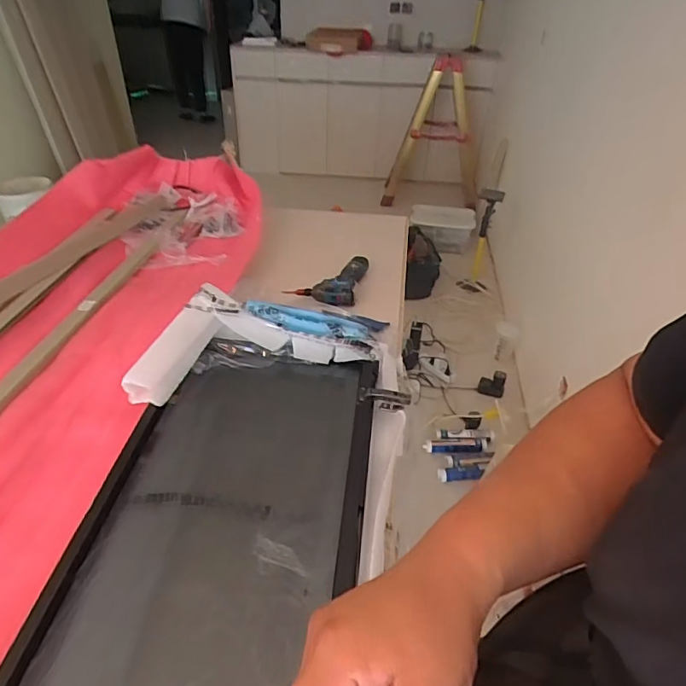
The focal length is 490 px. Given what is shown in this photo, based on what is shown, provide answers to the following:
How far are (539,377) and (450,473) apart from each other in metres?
0.668

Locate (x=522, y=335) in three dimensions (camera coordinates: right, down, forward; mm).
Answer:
(778, -31, 2135)

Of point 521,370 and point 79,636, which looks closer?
point 79,636

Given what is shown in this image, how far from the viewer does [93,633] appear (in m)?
0.611

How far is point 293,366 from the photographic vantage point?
3.302ft

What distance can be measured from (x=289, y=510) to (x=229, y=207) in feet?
4.403

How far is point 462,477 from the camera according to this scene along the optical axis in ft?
5.567

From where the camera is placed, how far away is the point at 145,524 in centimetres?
73.5

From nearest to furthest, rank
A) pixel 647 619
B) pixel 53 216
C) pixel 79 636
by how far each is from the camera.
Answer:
pixel 647 619
pixel 79 636
pixel 53 216

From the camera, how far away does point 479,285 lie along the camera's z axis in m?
2.774

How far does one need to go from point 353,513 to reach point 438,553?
0.495m

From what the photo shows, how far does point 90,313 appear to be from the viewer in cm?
123.4

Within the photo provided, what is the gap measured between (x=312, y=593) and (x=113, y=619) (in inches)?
9.95

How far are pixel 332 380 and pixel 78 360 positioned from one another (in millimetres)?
548

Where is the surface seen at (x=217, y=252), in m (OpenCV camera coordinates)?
(-0.374, -0.270, 1.464)

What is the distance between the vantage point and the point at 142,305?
1.218 m

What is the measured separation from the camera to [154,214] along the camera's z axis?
73.62 inches

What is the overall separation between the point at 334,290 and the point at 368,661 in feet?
3.413

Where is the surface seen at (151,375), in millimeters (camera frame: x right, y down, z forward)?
(-352, 60, 905)

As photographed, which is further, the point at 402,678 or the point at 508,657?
the point at 508,657

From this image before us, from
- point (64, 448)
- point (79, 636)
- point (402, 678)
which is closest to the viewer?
point (402, 678)

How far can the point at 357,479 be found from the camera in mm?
805

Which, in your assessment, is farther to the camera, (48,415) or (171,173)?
(171,173)
